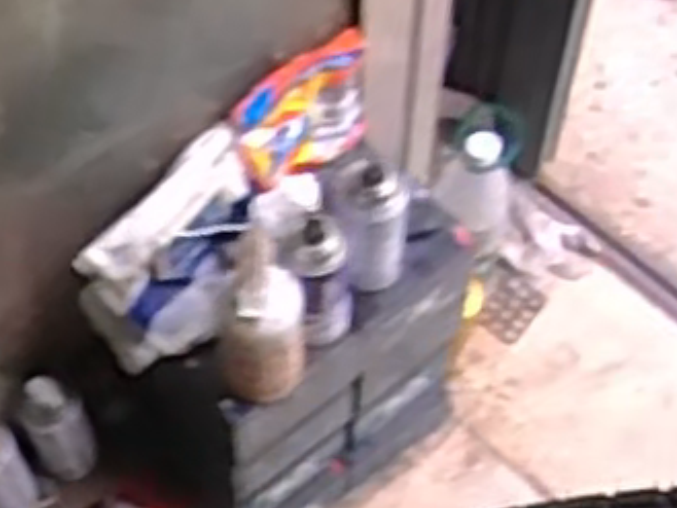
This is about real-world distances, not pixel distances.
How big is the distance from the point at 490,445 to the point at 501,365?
0.12m

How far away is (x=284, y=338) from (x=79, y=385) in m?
0.33

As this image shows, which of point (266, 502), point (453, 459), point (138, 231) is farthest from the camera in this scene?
point (453, 459)

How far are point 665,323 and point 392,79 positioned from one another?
1.927 feet

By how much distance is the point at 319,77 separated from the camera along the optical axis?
1277mm

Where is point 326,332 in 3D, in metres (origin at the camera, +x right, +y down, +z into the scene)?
(-0.011, 0.072, 1.237)

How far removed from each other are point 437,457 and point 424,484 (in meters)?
0.04

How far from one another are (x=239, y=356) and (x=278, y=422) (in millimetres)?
149

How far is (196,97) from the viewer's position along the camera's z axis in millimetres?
1251

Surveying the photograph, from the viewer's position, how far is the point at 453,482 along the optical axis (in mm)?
1636

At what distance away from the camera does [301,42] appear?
127.3cm

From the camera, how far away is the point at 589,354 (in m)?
1.74

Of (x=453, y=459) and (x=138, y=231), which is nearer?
(x=138, y=231)

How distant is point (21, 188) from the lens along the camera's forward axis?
117.3 centimetres

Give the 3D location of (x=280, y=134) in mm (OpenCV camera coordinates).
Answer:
(-54, -111, 1278)

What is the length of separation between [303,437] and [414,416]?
0.25 meters

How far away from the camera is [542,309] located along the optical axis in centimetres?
175.8

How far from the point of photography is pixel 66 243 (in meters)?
1.25

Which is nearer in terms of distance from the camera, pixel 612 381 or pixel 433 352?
pixel 433 352

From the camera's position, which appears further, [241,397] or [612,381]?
[612,381]

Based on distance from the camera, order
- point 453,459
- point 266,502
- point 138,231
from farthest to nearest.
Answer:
point 453,459
point 266,502
point 138,231

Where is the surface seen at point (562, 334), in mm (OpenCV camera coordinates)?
(288, 104, 1748)

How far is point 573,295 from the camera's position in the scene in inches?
69.96
